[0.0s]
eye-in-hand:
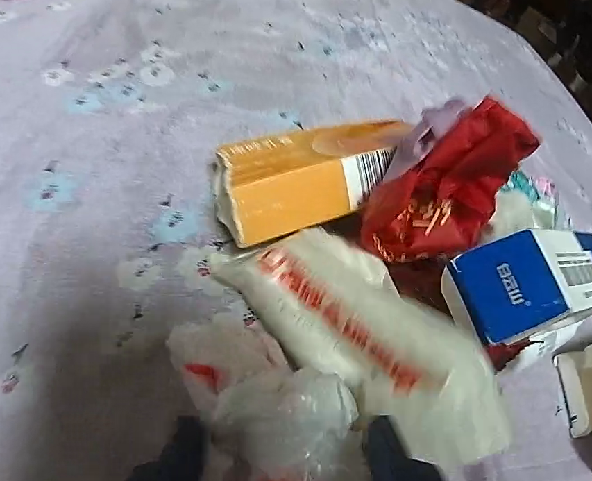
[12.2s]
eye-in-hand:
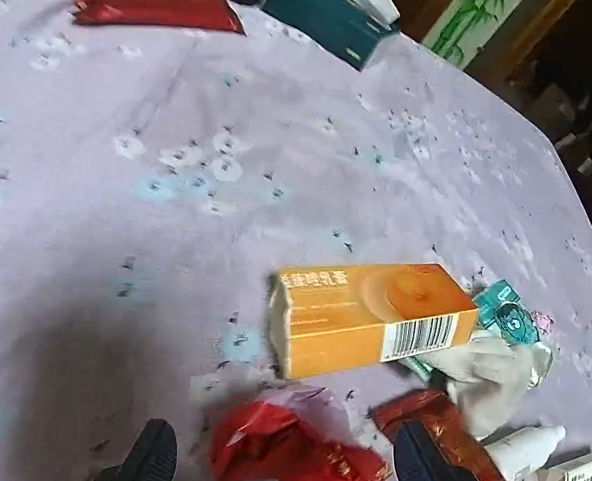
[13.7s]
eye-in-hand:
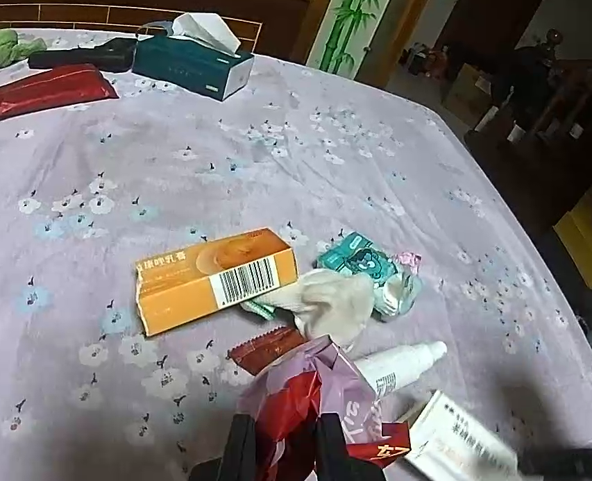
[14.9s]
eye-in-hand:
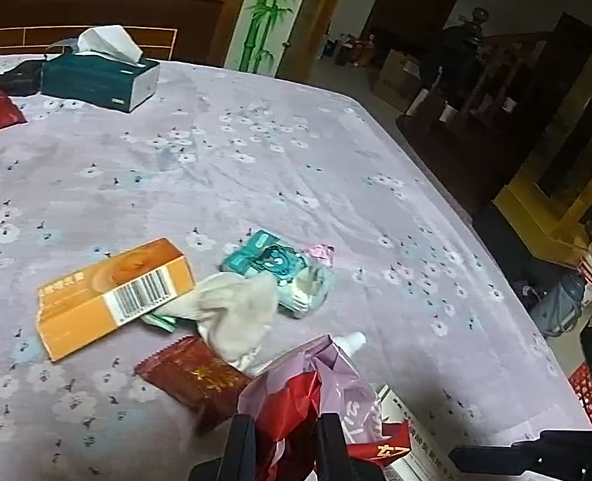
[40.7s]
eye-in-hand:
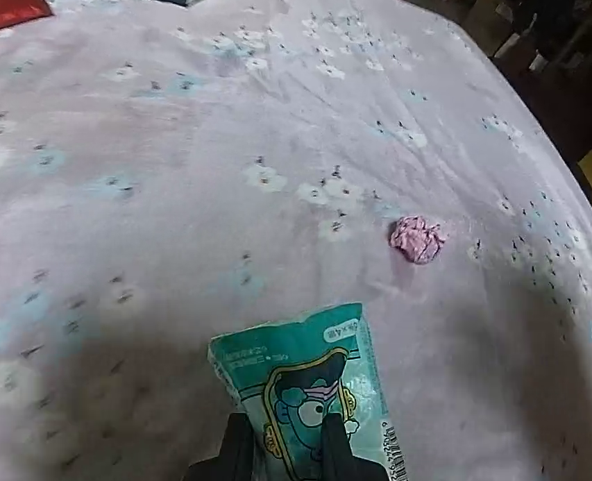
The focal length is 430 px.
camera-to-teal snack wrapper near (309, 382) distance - 11.6 centimeters
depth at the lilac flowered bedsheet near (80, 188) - 21.1 centimeters
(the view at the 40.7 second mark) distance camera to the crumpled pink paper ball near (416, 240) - 25.8 centimeters
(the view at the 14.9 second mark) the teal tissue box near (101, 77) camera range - 47.9 centimeters
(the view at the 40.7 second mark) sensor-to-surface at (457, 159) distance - 33.7 centimeters
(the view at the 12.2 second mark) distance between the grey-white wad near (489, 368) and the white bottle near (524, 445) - 6.2 centimeters
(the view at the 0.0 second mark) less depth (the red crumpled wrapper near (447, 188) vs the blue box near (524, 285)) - The blue box
